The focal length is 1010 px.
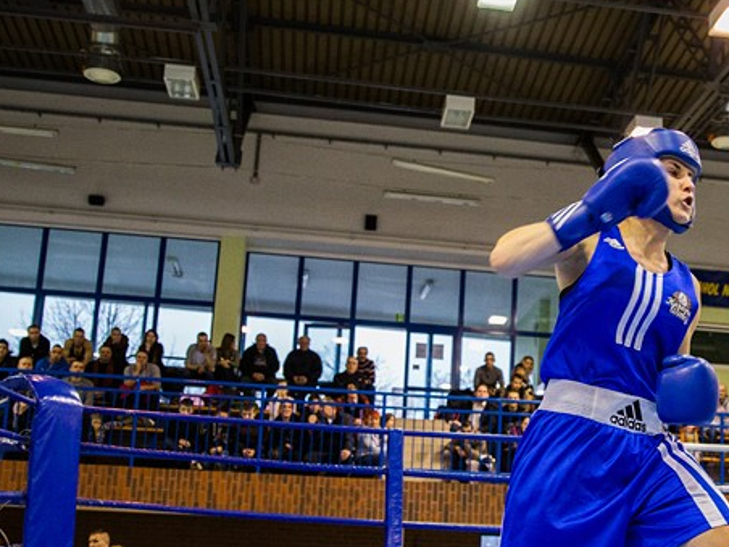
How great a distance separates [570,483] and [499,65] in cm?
1111

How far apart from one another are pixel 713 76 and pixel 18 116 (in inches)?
357

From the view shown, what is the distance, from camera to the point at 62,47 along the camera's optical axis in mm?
13471

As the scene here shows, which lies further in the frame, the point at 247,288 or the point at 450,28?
the point at 247,288

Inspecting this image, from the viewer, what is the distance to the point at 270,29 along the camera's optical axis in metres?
12.5

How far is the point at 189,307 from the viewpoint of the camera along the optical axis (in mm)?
14383

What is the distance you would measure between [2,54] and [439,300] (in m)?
6.47

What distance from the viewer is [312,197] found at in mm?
14195

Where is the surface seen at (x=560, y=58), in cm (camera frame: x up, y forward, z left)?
(260, 1222, -237)

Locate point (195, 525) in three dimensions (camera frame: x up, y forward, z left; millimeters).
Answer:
(-2702, 11090, 1779)

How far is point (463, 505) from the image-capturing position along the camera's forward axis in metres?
10.1

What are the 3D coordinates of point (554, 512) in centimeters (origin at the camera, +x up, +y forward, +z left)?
(-49, 201, -38)

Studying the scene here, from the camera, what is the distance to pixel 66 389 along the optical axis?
4747 mm

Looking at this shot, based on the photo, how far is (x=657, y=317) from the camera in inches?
84.6

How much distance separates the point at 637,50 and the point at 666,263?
32.3ft

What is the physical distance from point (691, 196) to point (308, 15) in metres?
10.3

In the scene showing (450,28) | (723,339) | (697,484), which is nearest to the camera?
(697,484)

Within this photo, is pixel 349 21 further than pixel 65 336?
No

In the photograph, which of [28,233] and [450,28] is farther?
[28,233]

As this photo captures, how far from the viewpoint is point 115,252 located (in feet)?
47.9

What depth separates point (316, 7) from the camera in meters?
11.9

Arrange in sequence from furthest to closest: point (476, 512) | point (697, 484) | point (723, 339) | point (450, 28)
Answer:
point (723, 339) → point (450, 28) → point (476, 512) → point (697, 484)

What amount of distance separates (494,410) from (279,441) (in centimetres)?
225
